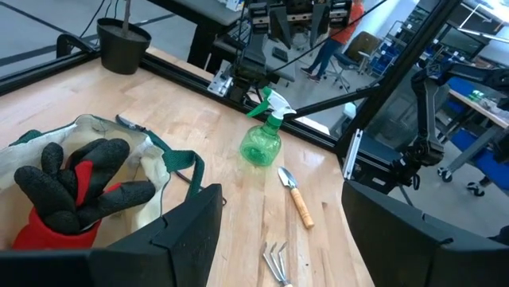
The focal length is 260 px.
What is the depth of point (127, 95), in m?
0.592
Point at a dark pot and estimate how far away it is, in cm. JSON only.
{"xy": [122, 50], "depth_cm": 60.9}
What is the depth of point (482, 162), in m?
3.544
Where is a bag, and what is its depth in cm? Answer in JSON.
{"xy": [153, 160], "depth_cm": 28.4}
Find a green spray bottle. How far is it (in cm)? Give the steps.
Position in the image: (260, 146)
Opposite edges: (251, 162), (279, 94)
Size in pixels = √((279 - 251)² + (162 - 94)²) = 74 px
True size ≈ 16.5 cm
Distance from the camera = focal length × true size / size in pixels = 260 × 16.5 / 74 = 58.0 cm
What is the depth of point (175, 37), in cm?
347.3
